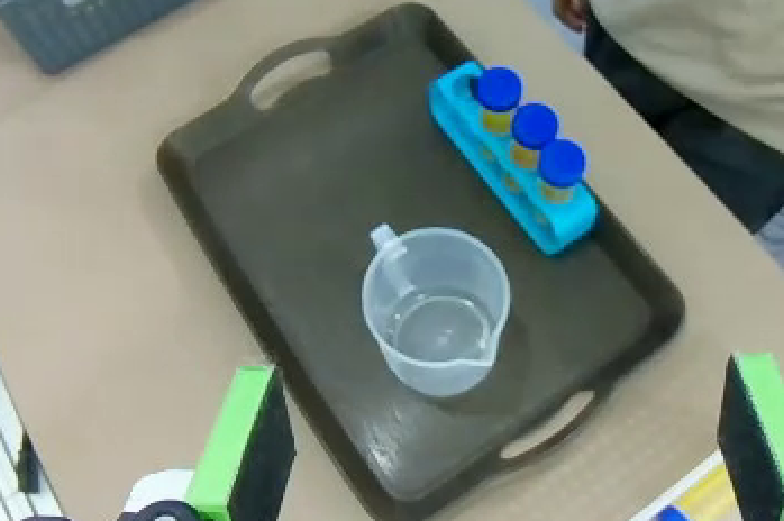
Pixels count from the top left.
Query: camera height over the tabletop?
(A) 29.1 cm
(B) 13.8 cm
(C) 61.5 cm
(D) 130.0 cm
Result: C
